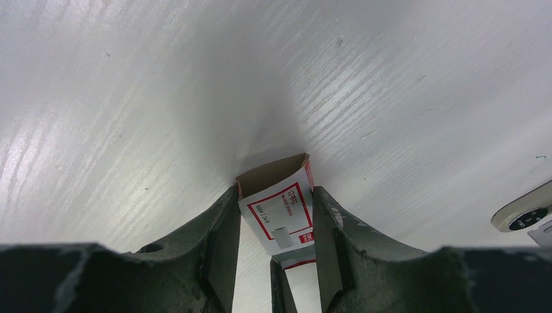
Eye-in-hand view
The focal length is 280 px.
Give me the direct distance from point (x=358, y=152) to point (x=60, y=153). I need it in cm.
13.6 cm.
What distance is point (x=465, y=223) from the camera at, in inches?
8.6 in.
